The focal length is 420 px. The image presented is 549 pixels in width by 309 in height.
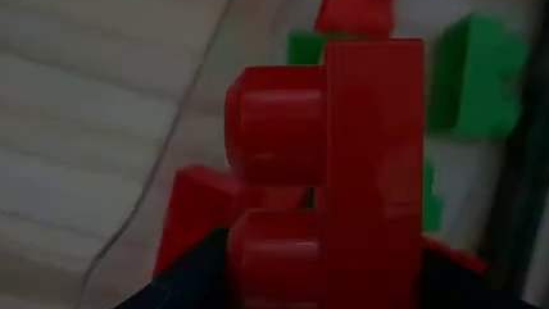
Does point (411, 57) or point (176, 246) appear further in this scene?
point (176, 246)

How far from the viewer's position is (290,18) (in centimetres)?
26.1

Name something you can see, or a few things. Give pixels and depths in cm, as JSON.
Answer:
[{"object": "red studded block", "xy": [349, 185], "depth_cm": 7.7}]

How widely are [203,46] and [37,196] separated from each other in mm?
136

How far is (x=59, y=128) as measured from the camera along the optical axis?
254mm

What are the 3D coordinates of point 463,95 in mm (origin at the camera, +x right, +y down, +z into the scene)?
(102, -32, 229)

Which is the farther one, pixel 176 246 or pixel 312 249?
pixel 176 246

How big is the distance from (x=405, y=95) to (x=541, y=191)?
21.1 cm

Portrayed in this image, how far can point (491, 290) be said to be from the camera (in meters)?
0.072

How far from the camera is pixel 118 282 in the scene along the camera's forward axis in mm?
247

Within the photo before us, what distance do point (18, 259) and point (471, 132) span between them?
0.273m

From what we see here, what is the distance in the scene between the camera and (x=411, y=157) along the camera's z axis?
3.02 inches

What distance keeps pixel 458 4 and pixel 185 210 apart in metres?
0.208

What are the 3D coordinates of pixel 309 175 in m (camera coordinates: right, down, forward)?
(0.007, 0.004, 0.083)

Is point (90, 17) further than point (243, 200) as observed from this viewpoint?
Yes

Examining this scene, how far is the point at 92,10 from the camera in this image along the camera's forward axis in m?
0.260

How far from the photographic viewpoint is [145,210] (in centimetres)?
25.1

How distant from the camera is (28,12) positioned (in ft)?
0.851
